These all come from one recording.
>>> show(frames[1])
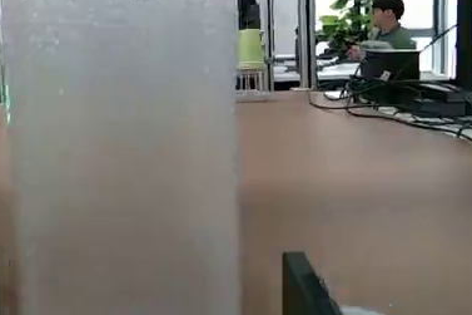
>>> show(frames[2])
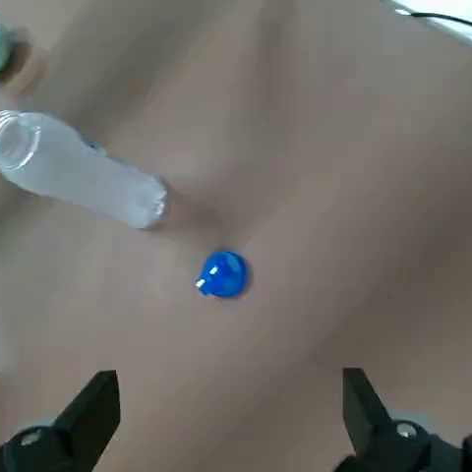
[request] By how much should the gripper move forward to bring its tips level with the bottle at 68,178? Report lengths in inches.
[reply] ~11.6 inches
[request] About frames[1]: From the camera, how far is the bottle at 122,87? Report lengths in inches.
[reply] ~4.3 inches
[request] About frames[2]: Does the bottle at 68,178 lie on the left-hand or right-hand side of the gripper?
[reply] left
